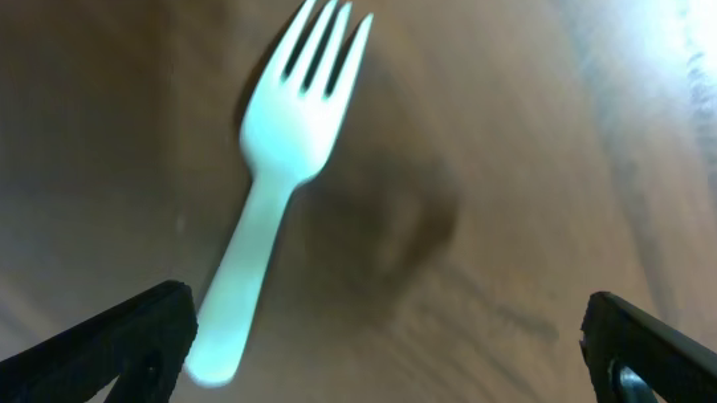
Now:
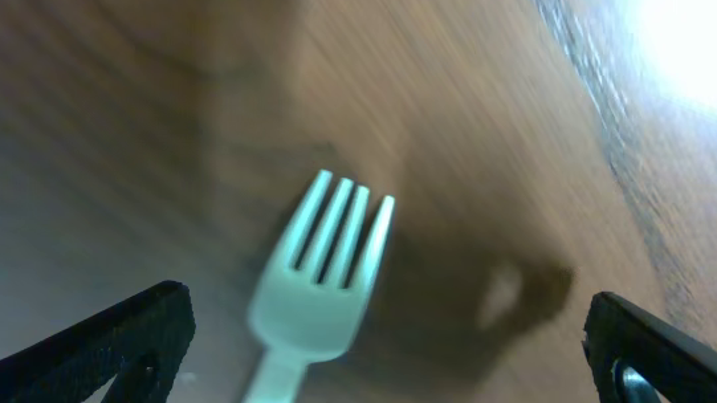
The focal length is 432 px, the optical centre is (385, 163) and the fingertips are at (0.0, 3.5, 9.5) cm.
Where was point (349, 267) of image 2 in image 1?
[331, 78]
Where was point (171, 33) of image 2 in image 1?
out of view
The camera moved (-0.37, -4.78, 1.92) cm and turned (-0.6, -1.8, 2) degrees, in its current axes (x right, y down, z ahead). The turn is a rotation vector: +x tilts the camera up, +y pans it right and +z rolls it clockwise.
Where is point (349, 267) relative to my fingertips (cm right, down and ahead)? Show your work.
Same point in image 1: (331, 78)
Lens distortion: small
Corrected for the turn = (331, 78) rotated by (0.6, 1.8, -2) degrees = (342, 75)
Parallax in y = 75 - 267 = -192 px
Pixels from centre = 75 - 163 = -88 px
Depth = (focal length * move down - pixels from centre * move ahead) / parallax = (432 * (-4.78) - (-88) * 1.92) / (-192) = (-2064.96 - (-168.96)) / (-192) = -1896 / (-192) = 9.9 cm
Right of the camera = (x - centre x) * depth / focal length = (349 - 385) * 9.9 / 432 = -0.8 cm
Down from the camera = (y - centre y) * depth / focal length = (267 - 163) * 9.9 / 432 = 2.4 cm
From the fingertips = (right, down, depth) - fingertips = (-0.8, 2.4, 9.9) - (0.0, 3.5, 9.5) = (-0.8, -1.1, 0.4) cm
Is that point where the fingertips would close? maybe
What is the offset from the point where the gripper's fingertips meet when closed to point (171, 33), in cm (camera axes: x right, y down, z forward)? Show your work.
Same point in image 1: out of view, so can't triangulate
Depth by eye ≈ 8.6 cm
Right of the camera = (x - centre x) * depth / focal length = (171 - 385) * 8.6 / 432 = -4.3 cm
Down from the camera = (y - centre y) * depth / focal length = (33 - 163) * 8.6 / 432 = -2.6 cm
From the fingertips = (right, down, depth) - fingertips = (-4.3, -2.6, 8.6) - (0.0, 3.5, 9.5) = (-4.3, -6.1, -0.9) cm
Is that point where the fingertips would close? no
